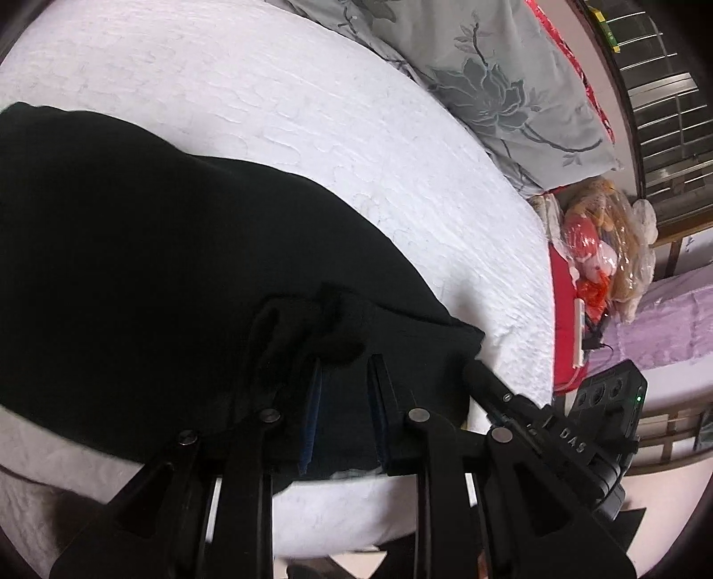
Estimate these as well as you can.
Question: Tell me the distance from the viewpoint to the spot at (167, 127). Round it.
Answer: 11 centimetres.

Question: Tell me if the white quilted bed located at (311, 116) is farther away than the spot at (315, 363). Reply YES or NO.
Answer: YES

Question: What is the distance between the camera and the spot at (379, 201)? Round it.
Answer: Maybe 19 centimetres.

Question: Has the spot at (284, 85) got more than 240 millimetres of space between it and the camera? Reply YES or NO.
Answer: NO

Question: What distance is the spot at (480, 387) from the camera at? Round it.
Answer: The spot at (480, 387) sits about 18 centimetres away.

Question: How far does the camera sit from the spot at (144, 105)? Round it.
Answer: I'd estimate 10 centimetres.

